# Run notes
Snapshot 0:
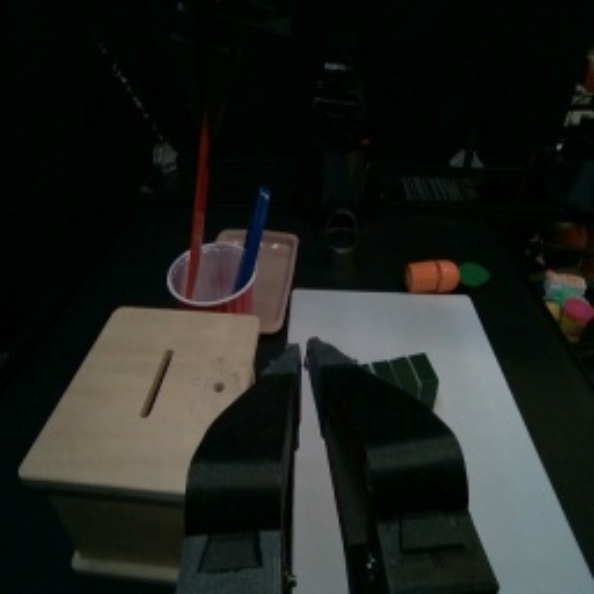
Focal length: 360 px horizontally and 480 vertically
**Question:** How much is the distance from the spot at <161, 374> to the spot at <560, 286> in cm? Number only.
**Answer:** 100.4

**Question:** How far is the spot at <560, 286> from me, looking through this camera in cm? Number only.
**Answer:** 91.9

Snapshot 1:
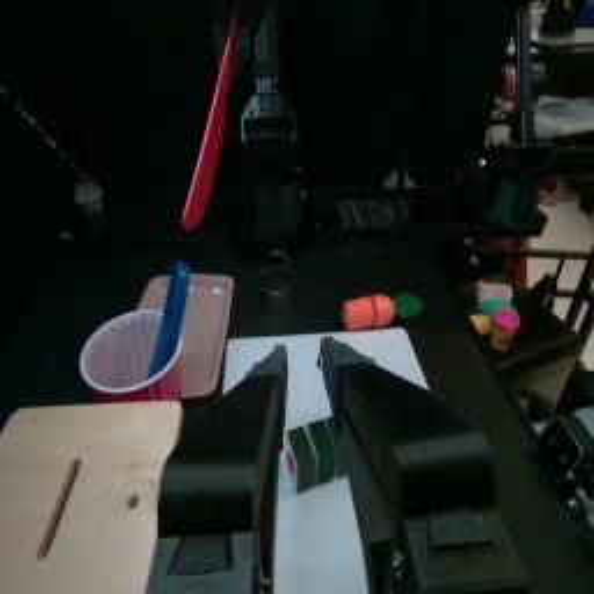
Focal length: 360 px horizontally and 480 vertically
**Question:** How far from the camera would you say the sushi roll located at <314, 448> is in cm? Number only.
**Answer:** 39.0

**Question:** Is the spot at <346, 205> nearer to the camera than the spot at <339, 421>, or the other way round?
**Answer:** spot at <339, 421>

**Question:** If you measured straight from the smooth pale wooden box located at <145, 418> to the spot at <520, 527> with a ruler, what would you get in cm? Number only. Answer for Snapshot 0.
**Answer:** 36.0

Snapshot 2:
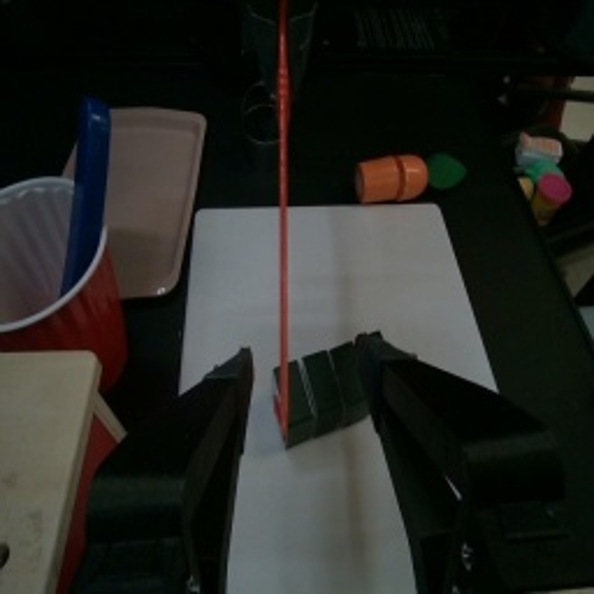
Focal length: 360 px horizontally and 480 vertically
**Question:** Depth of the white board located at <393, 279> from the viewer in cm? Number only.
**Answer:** 41.6

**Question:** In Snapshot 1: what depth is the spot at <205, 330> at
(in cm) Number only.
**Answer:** 62.0

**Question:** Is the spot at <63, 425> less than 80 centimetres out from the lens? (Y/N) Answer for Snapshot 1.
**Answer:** Y

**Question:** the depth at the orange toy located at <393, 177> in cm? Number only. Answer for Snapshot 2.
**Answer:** 46.6

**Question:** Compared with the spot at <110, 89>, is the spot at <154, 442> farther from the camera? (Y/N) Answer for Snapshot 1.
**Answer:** N

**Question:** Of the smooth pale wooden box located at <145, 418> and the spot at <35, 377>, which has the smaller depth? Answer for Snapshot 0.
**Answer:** smooth pale wooden box located at <145, 418>

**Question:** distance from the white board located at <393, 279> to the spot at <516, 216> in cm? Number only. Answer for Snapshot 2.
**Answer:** 19.5

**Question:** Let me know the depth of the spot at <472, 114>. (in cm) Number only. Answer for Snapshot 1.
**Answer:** 86.1

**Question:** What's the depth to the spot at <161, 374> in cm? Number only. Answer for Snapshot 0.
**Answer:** 32.0

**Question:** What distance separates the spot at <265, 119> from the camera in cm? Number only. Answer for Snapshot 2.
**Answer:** 54.6

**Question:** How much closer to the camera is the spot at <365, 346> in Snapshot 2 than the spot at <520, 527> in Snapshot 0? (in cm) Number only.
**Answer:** 21.3

